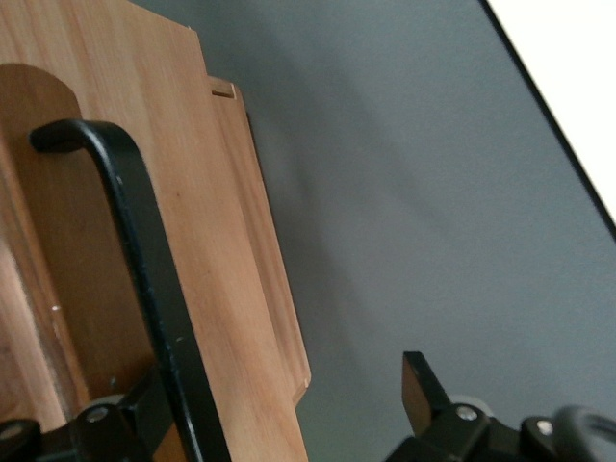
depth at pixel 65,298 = 115 mm.
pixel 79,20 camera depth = 145 mm.
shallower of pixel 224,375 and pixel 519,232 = Pixel 224,375.
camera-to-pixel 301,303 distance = 416 mm.
